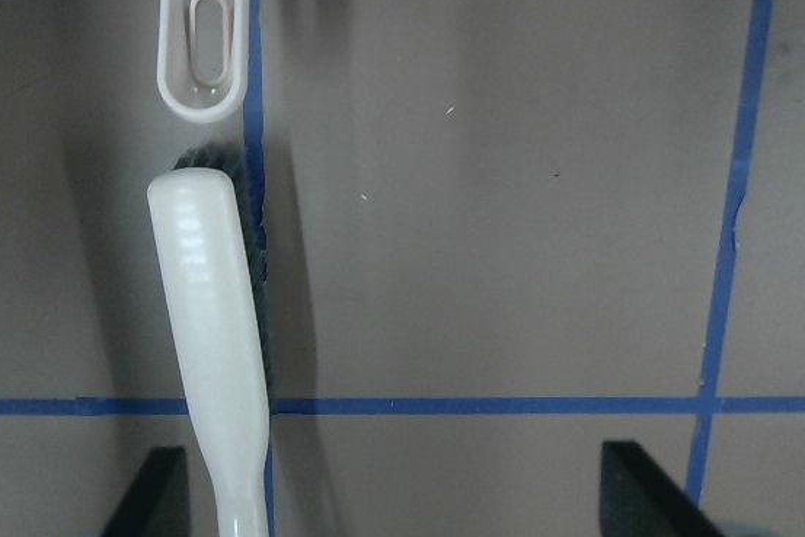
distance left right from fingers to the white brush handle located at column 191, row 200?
Close to 7.6 cm left.
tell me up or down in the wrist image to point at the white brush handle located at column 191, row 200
Up, in the camera frame.
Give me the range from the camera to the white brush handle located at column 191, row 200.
Its depth is about 28.2 cm.
